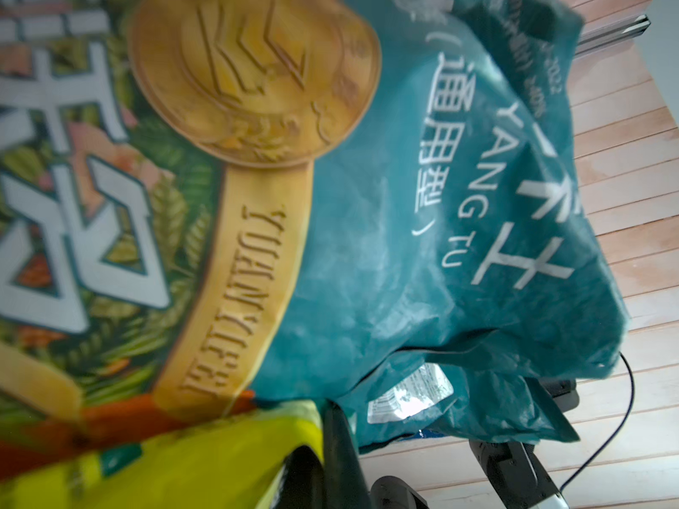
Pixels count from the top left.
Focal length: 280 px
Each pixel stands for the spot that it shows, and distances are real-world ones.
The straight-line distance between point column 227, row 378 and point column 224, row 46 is 6.2cm.
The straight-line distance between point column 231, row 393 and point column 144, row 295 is 2.7cm.
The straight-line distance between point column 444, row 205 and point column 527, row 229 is 2.6cm.
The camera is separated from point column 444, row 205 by 7.8cm.
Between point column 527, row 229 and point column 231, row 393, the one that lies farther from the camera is point column 527, row 229.
